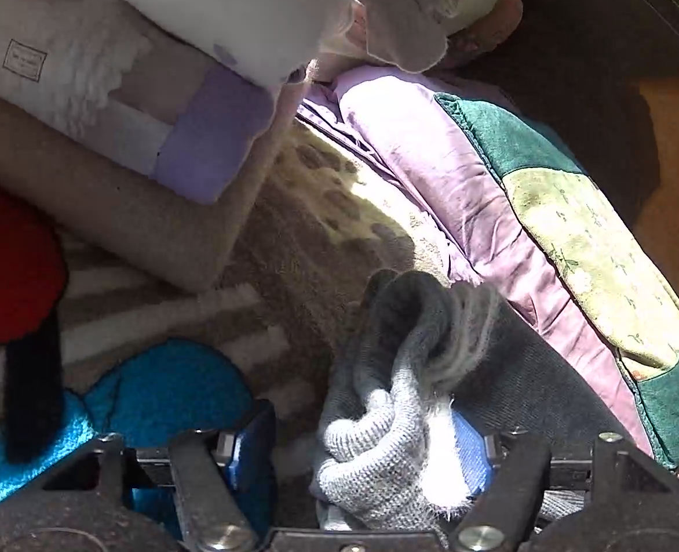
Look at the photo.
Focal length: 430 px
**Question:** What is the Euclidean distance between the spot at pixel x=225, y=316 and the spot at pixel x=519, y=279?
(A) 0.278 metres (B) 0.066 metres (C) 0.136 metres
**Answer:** (A) 0.278 metres

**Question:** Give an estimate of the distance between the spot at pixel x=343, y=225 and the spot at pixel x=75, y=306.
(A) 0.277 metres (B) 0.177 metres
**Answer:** (B) 0.177 metres

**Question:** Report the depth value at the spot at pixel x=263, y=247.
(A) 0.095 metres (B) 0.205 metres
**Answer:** (B) 0.205 metres

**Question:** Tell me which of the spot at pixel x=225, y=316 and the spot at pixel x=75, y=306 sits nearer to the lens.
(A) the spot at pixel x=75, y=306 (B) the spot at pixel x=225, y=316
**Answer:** (A) the spot at pixel x=75, y=306

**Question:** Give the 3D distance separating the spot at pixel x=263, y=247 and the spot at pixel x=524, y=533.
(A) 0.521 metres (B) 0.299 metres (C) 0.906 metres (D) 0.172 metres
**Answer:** (D) 0.172 metres

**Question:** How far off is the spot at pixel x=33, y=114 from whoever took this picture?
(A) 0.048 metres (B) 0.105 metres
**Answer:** (B) 0.105 metres

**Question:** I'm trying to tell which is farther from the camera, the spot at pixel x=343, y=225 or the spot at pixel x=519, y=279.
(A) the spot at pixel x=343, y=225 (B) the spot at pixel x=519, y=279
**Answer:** (B) the spot at pixel x=519, y=279

